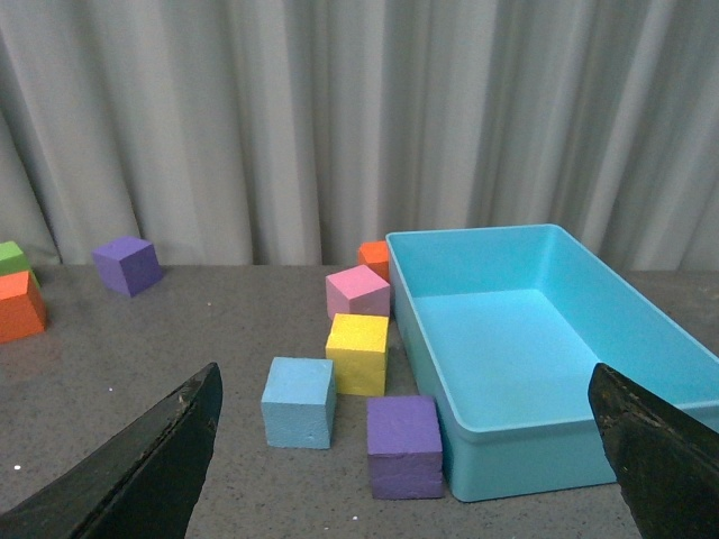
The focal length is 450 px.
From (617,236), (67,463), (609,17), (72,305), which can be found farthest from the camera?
(617,236)

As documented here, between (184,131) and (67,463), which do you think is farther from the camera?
(184,131)

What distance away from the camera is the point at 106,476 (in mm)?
66

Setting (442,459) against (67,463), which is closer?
(442,459)

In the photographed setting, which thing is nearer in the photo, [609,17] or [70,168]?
[609,17]

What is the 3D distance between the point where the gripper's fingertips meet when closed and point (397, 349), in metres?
0.447

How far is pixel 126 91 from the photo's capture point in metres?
0.610

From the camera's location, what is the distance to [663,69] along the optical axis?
0.602m

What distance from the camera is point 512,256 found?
0.626m

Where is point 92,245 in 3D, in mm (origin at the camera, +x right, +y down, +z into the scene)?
(-420, -47, 697)

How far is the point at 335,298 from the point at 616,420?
0.480 m

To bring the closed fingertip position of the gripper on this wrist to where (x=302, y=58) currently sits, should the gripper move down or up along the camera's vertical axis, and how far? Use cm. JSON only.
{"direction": "up", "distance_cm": 30.7}

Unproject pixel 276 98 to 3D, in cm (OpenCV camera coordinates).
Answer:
(-11.3, -24.0, 60.4)

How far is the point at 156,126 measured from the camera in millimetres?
617

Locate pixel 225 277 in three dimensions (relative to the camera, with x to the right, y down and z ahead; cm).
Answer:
(-20.7, 0.4, 68.7)

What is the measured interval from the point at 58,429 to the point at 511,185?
66.7cm

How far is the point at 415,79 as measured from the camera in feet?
2.100

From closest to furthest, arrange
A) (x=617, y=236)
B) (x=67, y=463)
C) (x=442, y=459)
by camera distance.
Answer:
(x=442, y=459) < (x=67, y=463) < (x=617, y=236)

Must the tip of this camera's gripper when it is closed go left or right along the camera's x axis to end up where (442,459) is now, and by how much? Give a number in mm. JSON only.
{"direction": "right", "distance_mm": 56}

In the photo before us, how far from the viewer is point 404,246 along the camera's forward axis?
0.599 meters

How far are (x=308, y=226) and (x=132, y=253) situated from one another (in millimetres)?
256

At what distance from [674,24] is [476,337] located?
1.581 ft

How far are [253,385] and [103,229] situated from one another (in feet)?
1.278

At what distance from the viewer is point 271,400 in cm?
39.7

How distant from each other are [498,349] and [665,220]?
14.98 inches

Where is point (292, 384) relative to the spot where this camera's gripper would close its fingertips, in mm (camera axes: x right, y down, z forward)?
(-70, 79, 314)

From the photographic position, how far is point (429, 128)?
67.2cm
